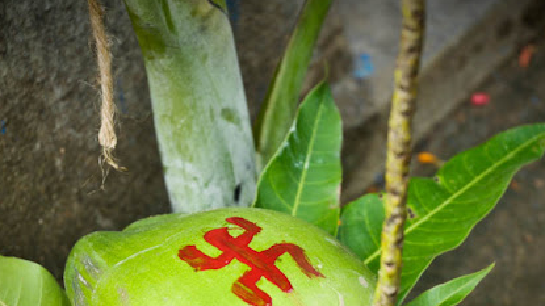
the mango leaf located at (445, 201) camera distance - 70.8 cm
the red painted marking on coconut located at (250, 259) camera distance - 58.0 cm
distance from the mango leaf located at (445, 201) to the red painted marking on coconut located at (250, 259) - 17.9 cm
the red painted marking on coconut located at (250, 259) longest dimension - 7.5 cm
